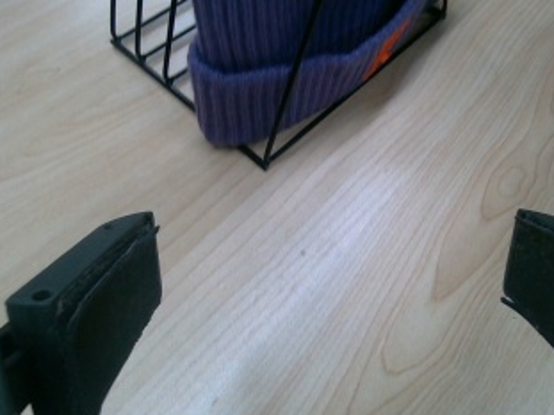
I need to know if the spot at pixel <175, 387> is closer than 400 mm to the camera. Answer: yes
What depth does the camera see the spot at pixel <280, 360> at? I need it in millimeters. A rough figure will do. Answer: about 177 mm
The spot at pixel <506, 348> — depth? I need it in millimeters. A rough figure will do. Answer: about 176 mm
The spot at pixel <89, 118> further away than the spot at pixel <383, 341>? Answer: yes
